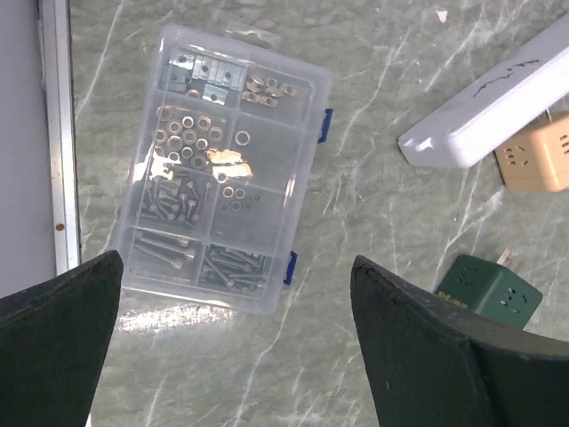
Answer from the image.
What distance separates the point at (73, 393) from the camera? Use cm. Leave out the unit.
Answer:
10.3
How far do you reckon the point at (493, 119) is from the point at (108, 243)? Use cm. Leave out the unit.
Answer:
32.0
Distance, the point at (73, 393) to the point at (520, 176)? Use cm. Leave out the unit.
Answer:
39.2
The point at (108, 243): more than 20 centimetres from the lens or not?
Answer:
Yes.
What's the camera's distance to the point at (292, 19)? Use cm. Leave out the unit.
Answer:
33.3
In this picture, how far from the camera is the point at (493, 119)? Use cm. Leave out the unit.
Answer:
29.8
Can you tell if the point at (520, 176) is more than 20 centimetres away from the camera?
Answer:
Yes.
If I'm looking through this camera, how far away is the point at (418, 155)? Use cm. Leave out the unit.
Answer:
34.1
